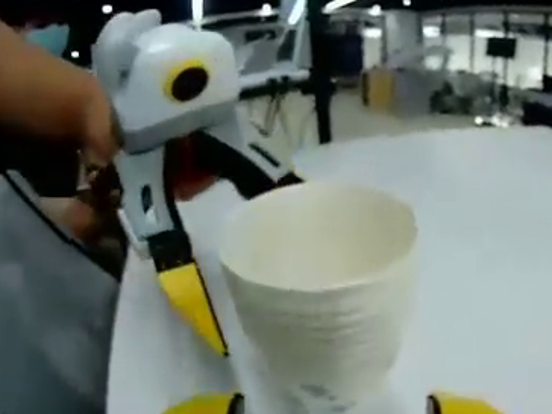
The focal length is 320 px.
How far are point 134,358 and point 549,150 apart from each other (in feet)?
2.80

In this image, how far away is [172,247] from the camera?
0.531 feet

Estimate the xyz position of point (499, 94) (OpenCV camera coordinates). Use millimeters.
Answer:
(3483, -2005, 4089)

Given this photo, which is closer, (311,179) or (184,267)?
(184,267)

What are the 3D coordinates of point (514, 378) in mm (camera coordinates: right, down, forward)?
(142, 101, 134)

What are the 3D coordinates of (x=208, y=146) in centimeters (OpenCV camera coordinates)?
(-4.5, -4.1, 20.9)

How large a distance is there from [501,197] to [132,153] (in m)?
0.42

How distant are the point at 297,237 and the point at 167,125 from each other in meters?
0.11

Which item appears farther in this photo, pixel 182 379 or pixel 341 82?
pixel 341 82

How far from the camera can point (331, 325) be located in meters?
0.08

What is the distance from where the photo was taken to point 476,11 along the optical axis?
3913 millimetres

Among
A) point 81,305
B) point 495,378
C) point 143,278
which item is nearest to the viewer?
point 495,378

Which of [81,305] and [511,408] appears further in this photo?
[81,305]

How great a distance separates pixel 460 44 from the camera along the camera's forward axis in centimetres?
429.6

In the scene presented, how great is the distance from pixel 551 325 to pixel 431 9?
602.1 centimetres

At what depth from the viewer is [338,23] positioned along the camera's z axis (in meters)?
5.34

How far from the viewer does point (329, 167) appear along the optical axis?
1.651ft

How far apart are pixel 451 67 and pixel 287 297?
5801 millimetres

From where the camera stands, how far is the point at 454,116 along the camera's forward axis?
464.5 centimetres

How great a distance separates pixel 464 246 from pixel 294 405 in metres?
0.22

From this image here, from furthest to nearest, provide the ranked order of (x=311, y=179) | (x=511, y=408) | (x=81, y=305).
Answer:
(x=311, y=179)
(x=81, y=305)
(x=511, y=408)

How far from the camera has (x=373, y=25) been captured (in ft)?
16.46

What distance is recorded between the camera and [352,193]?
13.4cm
